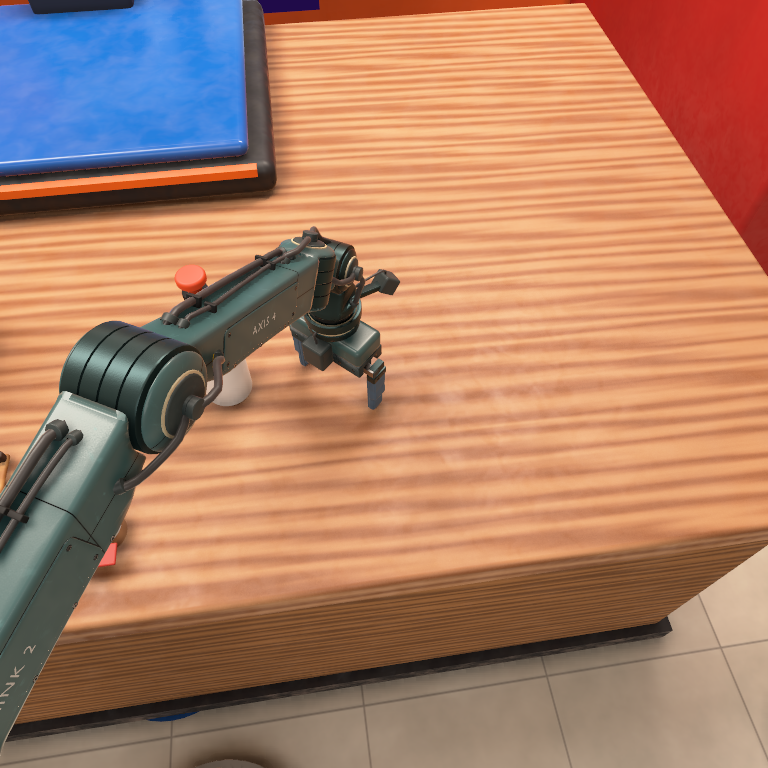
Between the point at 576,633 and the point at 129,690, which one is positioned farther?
the point at 576,633

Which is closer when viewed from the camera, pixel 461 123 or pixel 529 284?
pixel 529 284

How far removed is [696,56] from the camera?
1.800 metres

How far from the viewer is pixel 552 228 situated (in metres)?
1.065

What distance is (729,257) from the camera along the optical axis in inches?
40.46

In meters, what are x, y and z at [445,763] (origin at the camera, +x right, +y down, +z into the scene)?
(0.124, 0.768, 1.282)

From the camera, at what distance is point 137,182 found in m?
1.043

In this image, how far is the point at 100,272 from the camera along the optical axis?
1.004 metres

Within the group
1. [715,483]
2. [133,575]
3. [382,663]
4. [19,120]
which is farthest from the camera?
[382,663]

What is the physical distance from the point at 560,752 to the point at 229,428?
1.001 metres

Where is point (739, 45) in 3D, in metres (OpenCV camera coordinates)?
(0.911, -0.868, 1.623)

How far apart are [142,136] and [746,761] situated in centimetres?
165.5

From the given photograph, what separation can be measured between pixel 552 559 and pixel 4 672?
1.886ft

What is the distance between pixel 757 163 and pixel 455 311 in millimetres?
1153

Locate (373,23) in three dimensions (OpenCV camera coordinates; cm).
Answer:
(-2.4, -82.4, 144.8)

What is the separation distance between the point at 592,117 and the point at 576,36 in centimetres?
30.9

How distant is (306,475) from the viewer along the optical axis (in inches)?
31.70

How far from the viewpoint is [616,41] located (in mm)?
2230

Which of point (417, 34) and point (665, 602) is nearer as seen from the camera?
point (665, 602)

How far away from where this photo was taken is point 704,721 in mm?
1326

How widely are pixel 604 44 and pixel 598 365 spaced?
89.5cm

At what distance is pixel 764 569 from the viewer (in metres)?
1.508

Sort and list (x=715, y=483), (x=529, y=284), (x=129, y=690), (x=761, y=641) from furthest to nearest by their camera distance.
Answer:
(x=761, y=641) → (x=129, y=690) → (x=529, y=284) → (x=715, y=483)
